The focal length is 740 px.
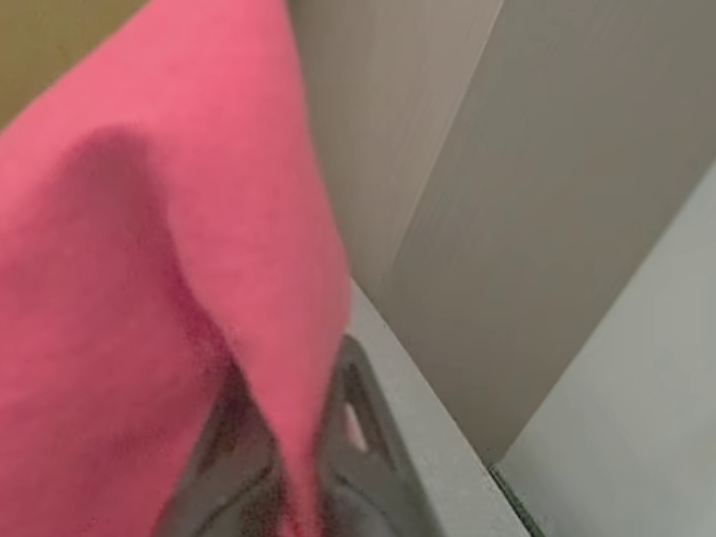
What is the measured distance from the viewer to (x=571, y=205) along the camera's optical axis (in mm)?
483

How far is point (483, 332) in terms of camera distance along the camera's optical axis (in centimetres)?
53.2

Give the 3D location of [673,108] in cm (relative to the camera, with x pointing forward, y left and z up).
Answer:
(47.2, -19.2, 9.8)

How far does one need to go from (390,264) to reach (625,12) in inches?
7.01

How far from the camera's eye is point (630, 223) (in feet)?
1.757

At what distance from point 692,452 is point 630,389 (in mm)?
65

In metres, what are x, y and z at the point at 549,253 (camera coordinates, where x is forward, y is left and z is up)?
(0.508, -0.127, 0.010)

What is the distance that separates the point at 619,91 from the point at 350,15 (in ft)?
0.523

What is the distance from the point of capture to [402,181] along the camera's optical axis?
1.363ft

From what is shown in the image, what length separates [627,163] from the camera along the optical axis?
0.485m

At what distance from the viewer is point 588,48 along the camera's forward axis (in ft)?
1.308

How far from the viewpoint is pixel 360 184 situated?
0.443m

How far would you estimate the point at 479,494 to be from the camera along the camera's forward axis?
0.281 metres

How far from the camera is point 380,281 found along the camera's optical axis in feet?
1.442

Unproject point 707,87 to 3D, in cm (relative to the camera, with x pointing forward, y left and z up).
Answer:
(47.5, -21.4, 11.1)
